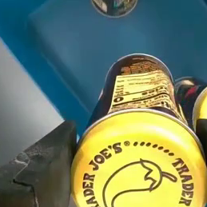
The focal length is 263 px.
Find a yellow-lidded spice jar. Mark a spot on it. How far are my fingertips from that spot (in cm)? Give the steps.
Where the fingertips would meet: at (142, 135), depth: about 10.9 cm
Yellow-lidded spice jar: at (140, 171), depth: about 8.5 cm
Forward = object depth - fingertip depth = 8.5 - 10.9 = -2.4 cm
Right of the fingertips: about -0.3 cm
Down from the fingertips: about 0.8 cm
Total distance = sqrt(forward^2 + right^2 + down^2) = sqrt((-2.4)^2 + (-0.3)^2 + 0.8^2) = 2.5 cm
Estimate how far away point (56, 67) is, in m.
0.27
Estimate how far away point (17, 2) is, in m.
0.23
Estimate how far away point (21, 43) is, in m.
0.25
